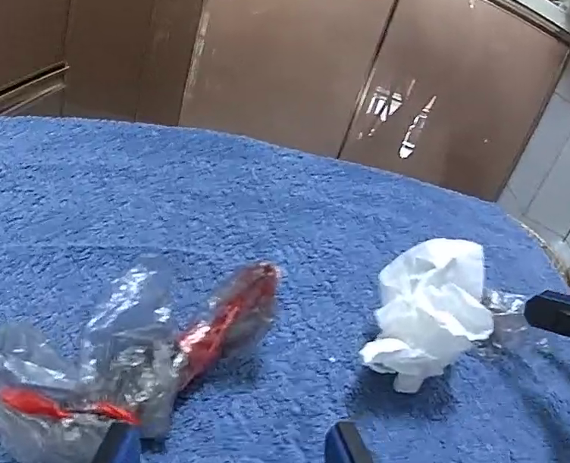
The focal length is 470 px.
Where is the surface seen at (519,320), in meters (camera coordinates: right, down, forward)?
(0.150, 0.050, 0.265)

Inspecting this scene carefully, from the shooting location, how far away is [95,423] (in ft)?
0.451

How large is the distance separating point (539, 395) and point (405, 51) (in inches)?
38.87

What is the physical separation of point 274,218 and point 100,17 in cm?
54.5

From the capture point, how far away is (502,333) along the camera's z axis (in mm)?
273

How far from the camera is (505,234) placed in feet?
1.397

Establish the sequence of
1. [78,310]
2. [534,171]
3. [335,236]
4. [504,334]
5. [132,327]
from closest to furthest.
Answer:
1. [132,327]
2. [78,310]
3. [504,334]
4. [335,236]
5. [534,171]

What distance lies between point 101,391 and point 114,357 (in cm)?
1.6

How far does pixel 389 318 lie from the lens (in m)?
0.215

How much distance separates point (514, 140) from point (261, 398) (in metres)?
1.164

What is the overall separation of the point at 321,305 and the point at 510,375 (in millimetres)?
132

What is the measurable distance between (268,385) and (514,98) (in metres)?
1.131

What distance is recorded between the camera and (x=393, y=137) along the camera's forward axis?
1188 mm

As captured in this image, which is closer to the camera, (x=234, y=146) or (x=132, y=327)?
(x=132, y=327)

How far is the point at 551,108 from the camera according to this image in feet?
3.358

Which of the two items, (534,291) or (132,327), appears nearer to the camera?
(132,327)

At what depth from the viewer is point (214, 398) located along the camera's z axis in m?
0.186

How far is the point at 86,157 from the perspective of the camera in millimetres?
313

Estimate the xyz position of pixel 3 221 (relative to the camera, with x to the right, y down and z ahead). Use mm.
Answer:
(-160, -11, 233)

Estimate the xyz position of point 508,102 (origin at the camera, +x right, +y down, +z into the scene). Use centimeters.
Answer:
(57.7, -34.9, 107.4)

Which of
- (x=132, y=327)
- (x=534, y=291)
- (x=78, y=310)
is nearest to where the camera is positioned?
(x=132, y=327)

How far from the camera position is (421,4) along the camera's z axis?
0.998 meters

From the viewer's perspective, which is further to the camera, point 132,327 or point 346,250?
point 346,250
